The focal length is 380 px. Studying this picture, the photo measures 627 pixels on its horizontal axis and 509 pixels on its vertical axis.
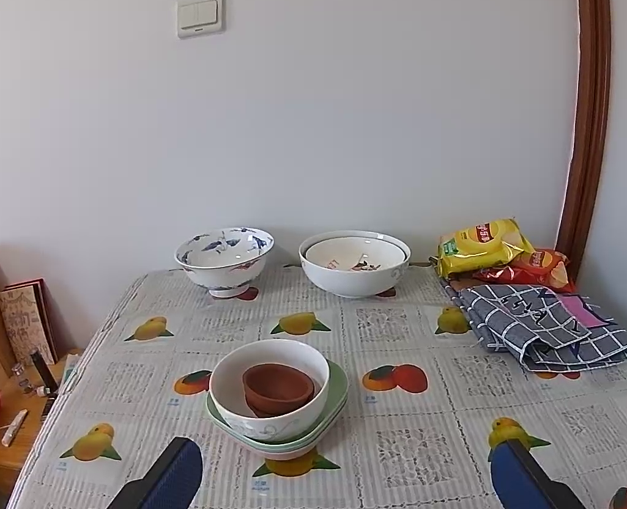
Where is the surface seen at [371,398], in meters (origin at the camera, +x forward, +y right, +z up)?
(0.420, 0.068, -0.169)

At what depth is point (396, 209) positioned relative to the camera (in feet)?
2.488

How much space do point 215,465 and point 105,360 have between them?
278 mm

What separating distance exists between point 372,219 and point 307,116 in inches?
9.69

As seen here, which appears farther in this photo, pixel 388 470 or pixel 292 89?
pixel 292 89

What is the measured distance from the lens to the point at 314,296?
0.648 meters

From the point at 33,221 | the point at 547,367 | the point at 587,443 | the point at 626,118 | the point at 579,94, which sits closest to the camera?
the point at 587,443

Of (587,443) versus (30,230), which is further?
(30,230)

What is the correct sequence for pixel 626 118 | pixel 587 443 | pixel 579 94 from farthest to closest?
1. pixel 579 94
2. pixel 626 118
3. pixel 587 443

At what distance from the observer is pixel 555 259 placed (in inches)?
24.17

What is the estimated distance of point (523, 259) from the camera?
0.651 metres

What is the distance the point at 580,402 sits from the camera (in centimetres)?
37.5

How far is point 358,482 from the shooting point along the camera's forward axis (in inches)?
12.24

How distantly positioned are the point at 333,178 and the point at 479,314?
381 millimetres

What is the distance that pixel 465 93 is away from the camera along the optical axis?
66.9cm

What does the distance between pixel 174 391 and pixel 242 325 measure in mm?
162

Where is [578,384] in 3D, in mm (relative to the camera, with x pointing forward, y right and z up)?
(408, 371, -164)

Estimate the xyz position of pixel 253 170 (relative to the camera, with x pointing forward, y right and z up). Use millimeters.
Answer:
(722, -117, 168)

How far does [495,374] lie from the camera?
1.454 ft

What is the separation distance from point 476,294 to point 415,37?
1.641 feet

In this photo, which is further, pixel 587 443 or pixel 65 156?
pixel 65 156

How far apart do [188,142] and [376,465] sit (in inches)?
25.40

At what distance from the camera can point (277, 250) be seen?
0.781 m
